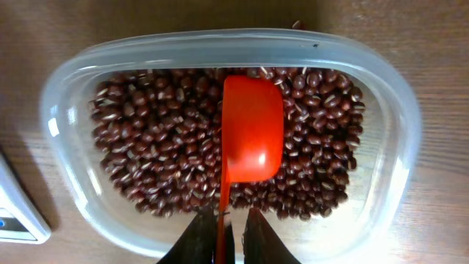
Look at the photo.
Operator: gripper pushed 2 in where it points... still short of the orange-red scoop near <251, 128>?
Robot: No
Operator: How far left/right must the TCP travel to sit in line with the scale near <17, 219>? Tell me briefly.
Robot: It's 8.5 in to the left.
Operator: do i go right to grab the red-brown beans near <153, 147>?
Robot: No
Operator: Approach-axis distance from fingertips to the scale near <17, 219>, please. Tell me briefly.
Robot: It's 4.1 in.
Operator: How much do the fingers need to go left or right to get in line with the orange-red scoop near <251, 128>? Tell me briefly.
Robot: Best guess: 0.3 in to the right.
Operator: how far is the red-brown beans near <153, 147> in front of gripper along the direction its pointing
Tell me briefly.
Robot: The red-brown beans near <153, 147>: 1.6 in.
